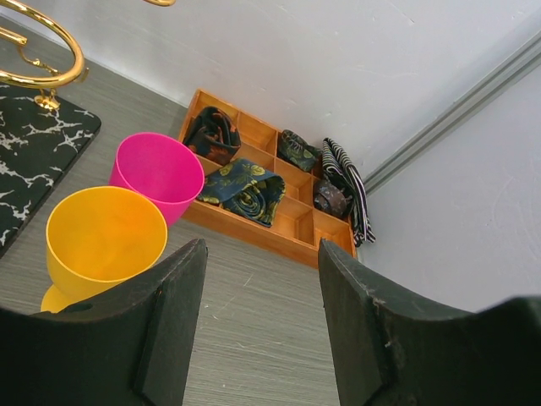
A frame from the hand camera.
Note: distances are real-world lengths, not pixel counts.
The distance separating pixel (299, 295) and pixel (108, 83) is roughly 48.0 cm.
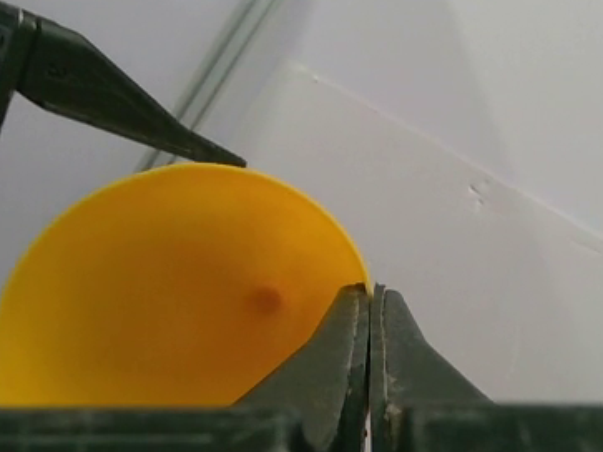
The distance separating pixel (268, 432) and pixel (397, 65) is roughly 74.7 cm.
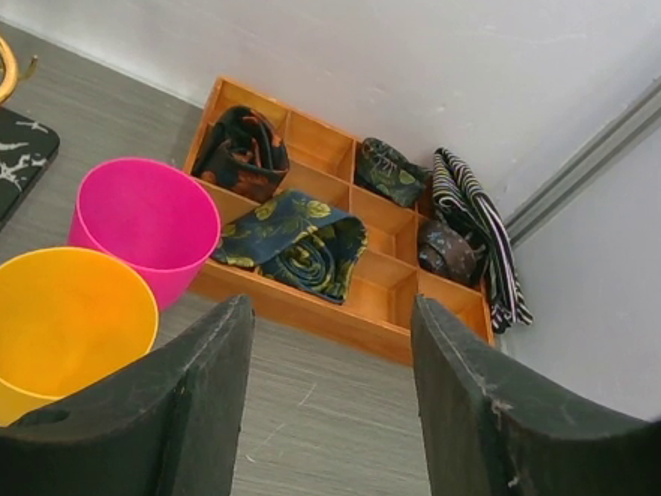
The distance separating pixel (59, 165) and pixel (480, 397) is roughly 53.5 cm.
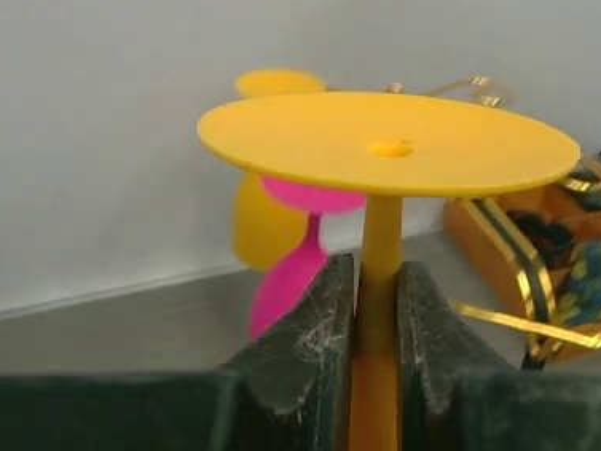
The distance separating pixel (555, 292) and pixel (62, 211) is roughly 55.7 cm.
